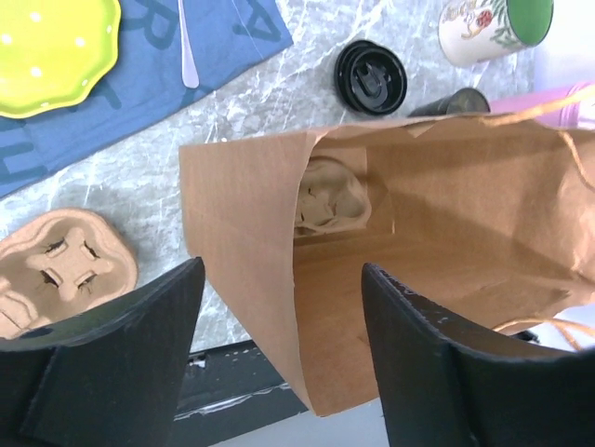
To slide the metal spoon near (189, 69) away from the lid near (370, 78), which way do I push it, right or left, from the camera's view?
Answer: left
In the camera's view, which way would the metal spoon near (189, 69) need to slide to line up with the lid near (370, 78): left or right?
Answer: right
